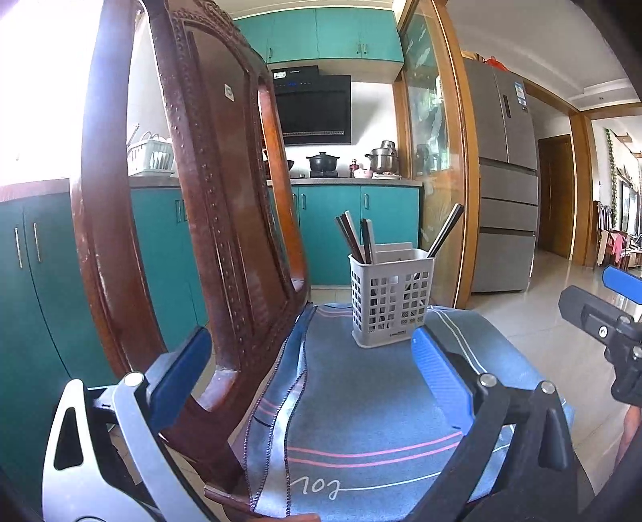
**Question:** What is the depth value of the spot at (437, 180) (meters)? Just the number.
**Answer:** 1.281

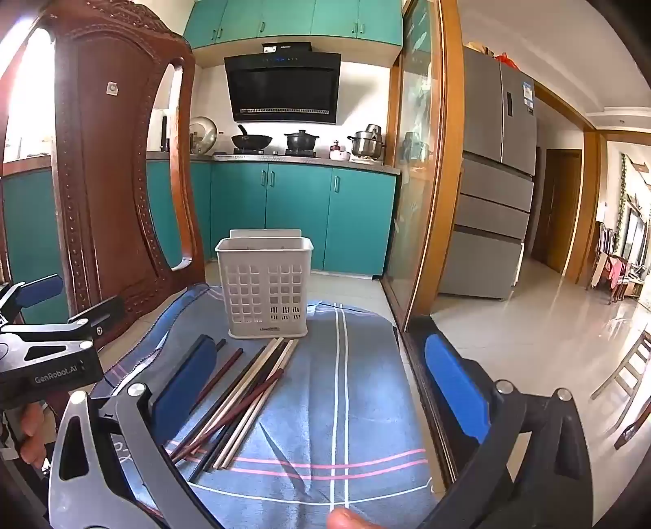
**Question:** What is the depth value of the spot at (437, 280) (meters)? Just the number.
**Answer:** 1.256

